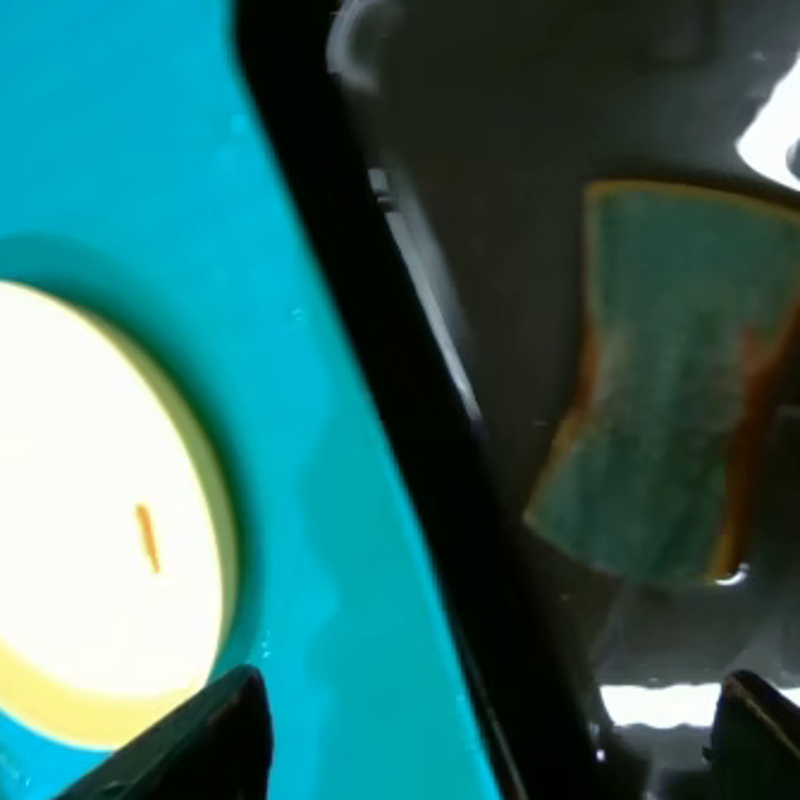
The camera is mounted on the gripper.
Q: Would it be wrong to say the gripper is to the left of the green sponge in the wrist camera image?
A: no
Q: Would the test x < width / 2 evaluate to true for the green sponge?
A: no
